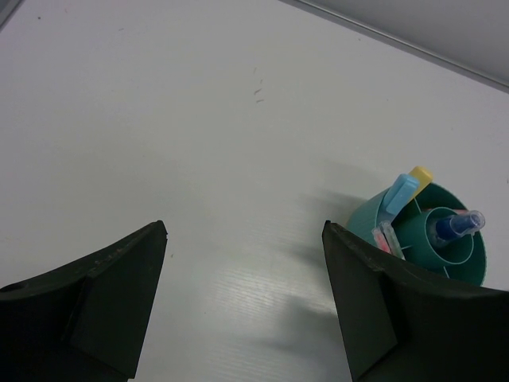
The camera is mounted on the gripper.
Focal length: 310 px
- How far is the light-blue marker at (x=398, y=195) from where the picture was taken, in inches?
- Estimated at 13.3 in.
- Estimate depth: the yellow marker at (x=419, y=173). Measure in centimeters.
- Close to 34.0 cm.
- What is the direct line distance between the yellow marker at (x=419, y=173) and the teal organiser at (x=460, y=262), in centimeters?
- Around 10.1 cm.
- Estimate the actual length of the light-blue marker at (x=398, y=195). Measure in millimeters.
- around 61 mm
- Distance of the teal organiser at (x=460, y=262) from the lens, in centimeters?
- Looks like 32.0 cm.
